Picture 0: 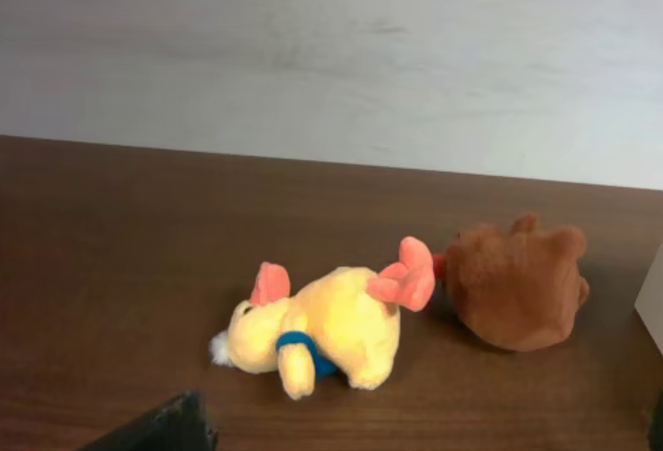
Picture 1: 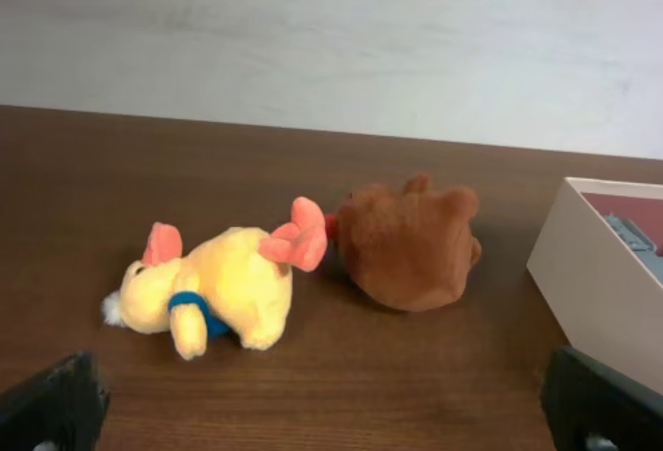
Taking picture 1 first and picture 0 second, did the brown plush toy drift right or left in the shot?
right
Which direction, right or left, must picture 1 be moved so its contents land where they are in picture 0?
right
